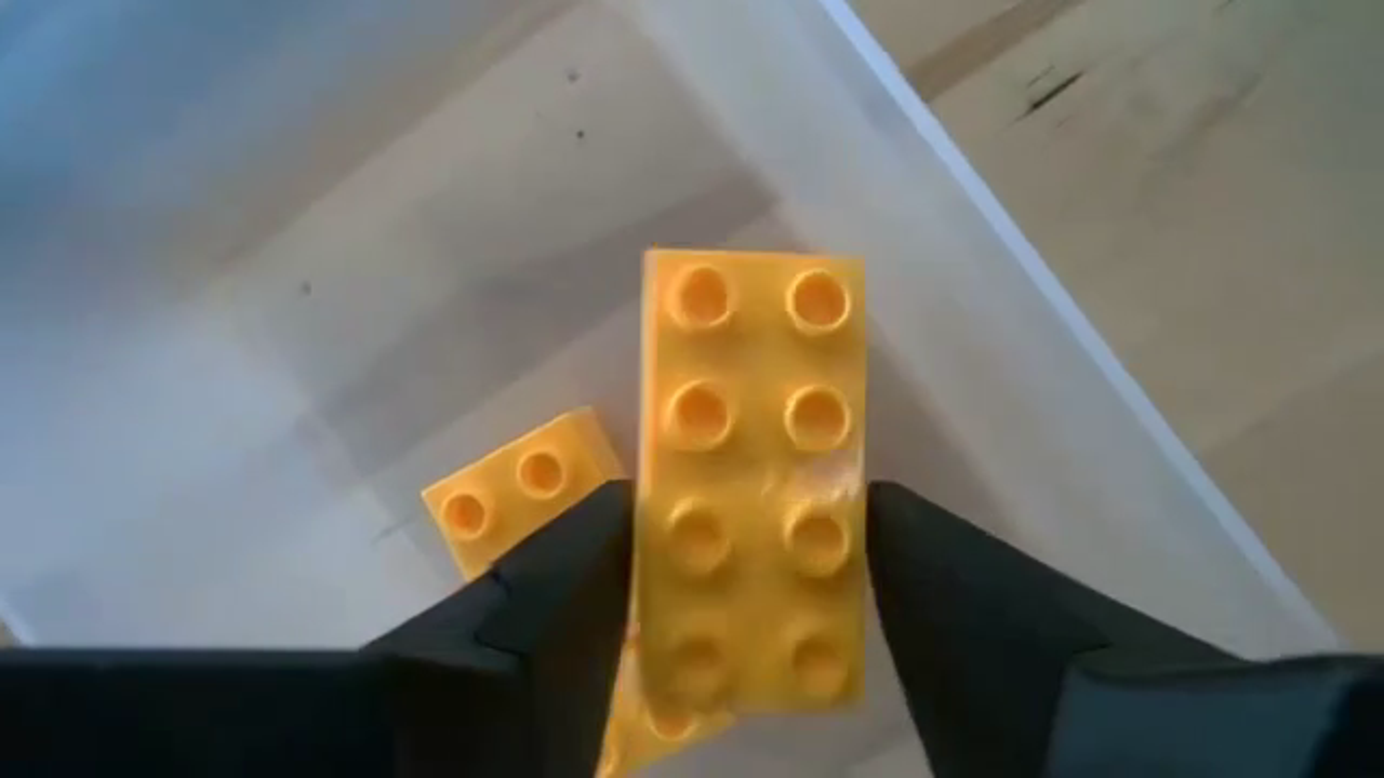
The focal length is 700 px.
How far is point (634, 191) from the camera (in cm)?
14.5
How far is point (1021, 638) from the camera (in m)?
0.066
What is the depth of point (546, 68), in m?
0.145
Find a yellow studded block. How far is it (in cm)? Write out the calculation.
Location: (751, 403)
Edge pixels: (751, 253), (751, 709)
Apparent size = 709 − 253 = 456 px
Physical size ≈ 6.3 cm
Distance from the camera = focal length × physical size ÷ apparent size = 700 × 6.3 ÷ 456 = 9.7 cm
